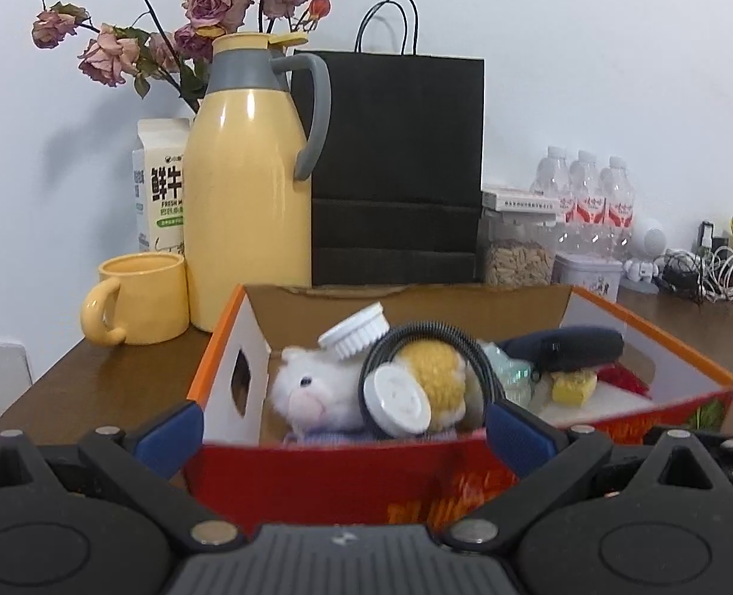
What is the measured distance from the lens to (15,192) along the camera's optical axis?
60.2 centimetres

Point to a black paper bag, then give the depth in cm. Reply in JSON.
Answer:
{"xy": [399, 163], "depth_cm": 54.9}

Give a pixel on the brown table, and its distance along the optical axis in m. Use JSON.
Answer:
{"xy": [110, 372], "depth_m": 0.347}

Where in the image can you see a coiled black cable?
(474,355)

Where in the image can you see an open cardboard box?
[646,420]

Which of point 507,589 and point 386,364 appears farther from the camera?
point 386,364

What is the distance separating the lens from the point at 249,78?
1.278 feet

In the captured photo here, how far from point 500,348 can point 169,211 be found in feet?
1.29

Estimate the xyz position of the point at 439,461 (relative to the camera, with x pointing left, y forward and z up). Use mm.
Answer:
(-31, 176, -68)

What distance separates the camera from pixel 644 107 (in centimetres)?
64.7

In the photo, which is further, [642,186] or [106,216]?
[642,186]

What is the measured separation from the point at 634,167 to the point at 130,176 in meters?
0.87

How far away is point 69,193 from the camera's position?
61.7cm

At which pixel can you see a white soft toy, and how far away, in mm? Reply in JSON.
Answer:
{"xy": [312, 391], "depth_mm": 241}

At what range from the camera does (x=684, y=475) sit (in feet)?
0.24

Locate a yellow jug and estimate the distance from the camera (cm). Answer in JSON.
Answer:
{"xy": [247, 182], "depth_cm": 39.9}

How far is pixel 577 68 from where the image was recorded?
0.62 metres

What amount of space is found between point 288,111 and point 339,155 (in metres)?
0.14

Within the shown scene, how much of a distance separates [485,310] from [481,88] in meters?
0.30

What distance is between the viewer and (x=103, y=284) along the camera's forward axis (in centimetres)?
36.3

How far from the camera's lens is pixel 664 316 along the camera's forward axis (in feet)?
1.83

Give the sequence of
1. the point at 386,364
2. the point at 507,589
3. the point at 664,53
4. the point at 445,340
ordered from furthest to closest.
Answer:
1. the point at 664,53
2. the point at 445,340
3. the point at 386,364
4. the point at 507,589

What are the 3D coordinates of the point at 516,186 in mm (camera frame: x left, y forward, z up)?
(-246, 679, 179)
